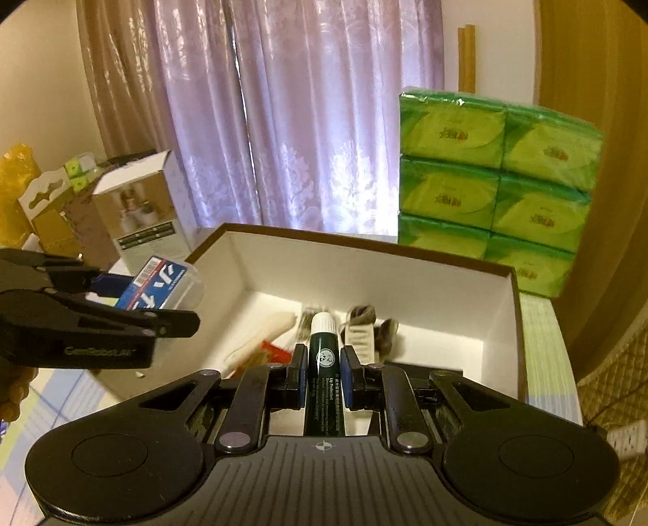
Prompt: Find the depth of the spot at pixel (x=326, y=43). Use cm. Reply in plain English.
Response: Measured from the camera, the spot at pixel (x=326, y=43) is 93.1 cm away.

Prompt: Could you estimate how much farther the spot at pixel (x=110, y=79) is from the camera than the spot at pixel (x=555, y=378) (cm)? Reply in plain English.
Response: The range offset of the spot at pixel (x=110, y=79) beyond the spot at pixel (x=555, y=378) is 83.3 cm.

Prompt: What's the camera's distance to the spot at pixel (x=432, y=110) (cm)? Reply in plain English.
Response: The camera is separated from the spot at pixel (x=432, y=110) by 30.1 cm.

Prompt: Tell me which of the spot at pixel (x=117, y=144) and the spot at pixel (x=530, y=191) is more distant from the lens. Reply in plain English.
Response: Of the spot at pixel (x=117, y=144) and the spot at pixel (x=530, y=191), the camera is farther from the spot at pixel (x=117, y=144).

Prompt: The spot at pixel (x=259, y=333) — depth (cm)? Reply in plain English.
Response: The camera sees the spot at pixel (x=259, y=333) at a depth of 37.6 cm.

